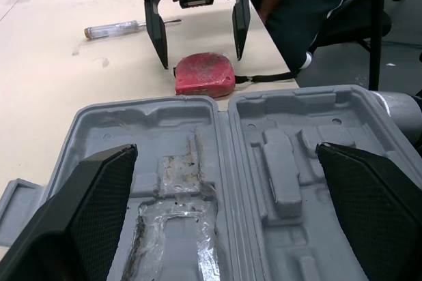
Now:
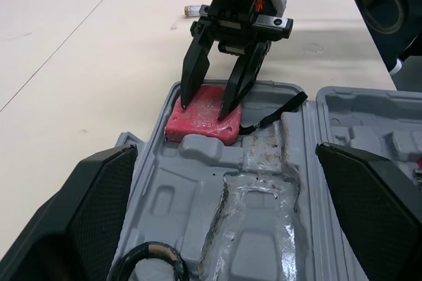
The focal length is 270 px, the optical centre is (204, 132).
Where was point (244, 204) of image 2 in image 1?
[164, 235]
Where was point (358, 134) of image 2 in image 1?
[270, 138]
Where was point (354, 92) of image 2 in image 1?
[263, 95]
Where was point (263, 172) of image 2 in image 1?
[181, 195]
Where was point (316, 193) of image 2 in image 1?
[235, 208]
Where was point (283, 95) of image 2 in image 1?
[196, 108]
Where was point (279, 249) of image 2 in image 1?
[203, 280]
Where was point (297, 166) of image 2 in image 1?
[213, 183]
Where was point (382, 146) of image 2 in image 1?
[292, 146]
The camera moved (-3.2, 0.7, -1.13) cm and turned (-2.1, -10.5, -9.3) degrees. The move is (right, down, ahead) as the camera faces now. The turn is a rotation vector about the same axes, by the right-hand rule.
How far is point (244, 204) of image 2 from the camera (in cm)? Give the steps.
In image 1: (164, 235)
Lens distortion: small
Corrected for the turn = (164, 235) rotated by (2.1, 10.5, 9.3) degrees = (199, 219)
Disparity in x = 199 − 244 = -45 px
Pixels from centre = 199 − 204 = -5 px
Depth = (focal length × move right − pixels from centre × move ahead) / disparity = (270 × (-3.2) − (-5) × (-1.13)) / (-45) = (-864 − 5.65) / (-45) = -869.65 / (-45) = 19.3 cm
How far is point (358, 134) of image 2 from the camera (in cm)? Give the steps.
In image 1: (270, 138)
Lens distortion: small
Corrected for the turn = (270, 138) rotated by (2.1, 10.5, 9.3) degrees = (324, 144)
Disparity in x = 324 − 358 = -34 px
Pixels from centre = 324 − 204 = 120 px
Depth = (focal length × move right − pixels from centre × move ahead) / disparity = (270 × (-3.2) − 120 × (-1.13)) / (-34) = (-864 − (-135.6)) / (-34) = -728.4 / (-34) = 21.4 cm
